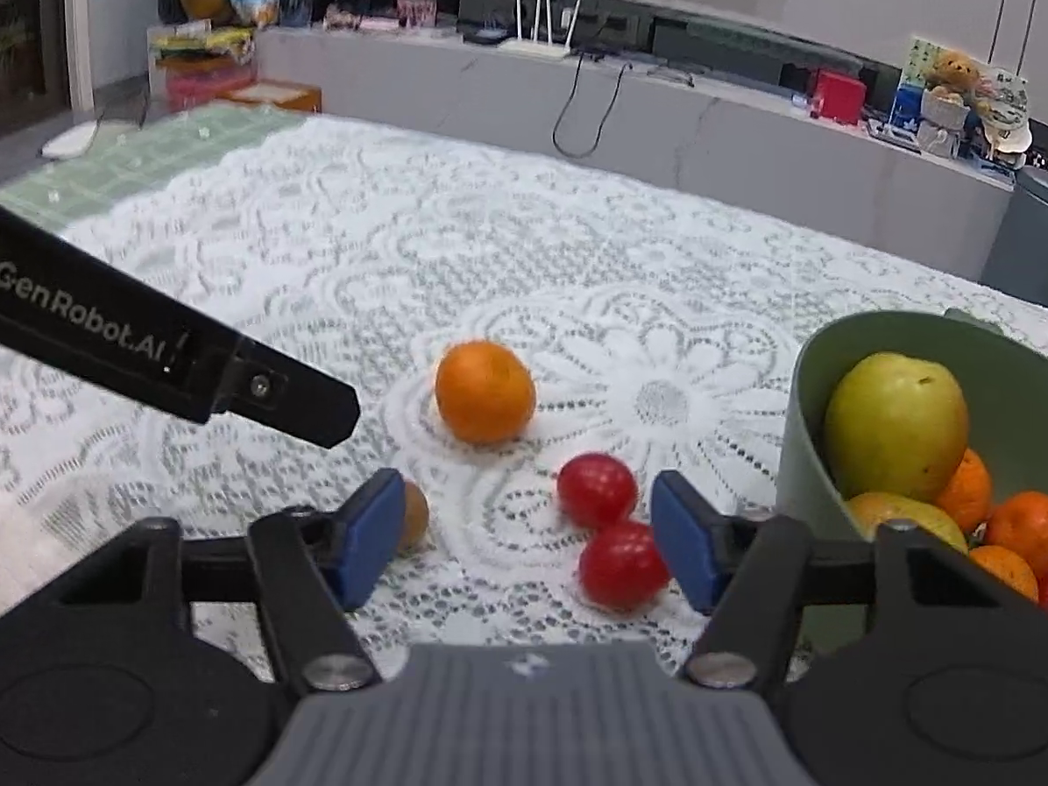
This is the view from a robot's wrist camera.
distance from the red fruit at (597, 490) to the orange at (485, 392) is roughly 6.2cm
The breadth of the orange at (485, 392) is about 4.1cm.
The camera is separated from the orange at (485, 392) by 27.0cm.
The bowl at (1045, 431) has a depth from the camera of 24.0cm.
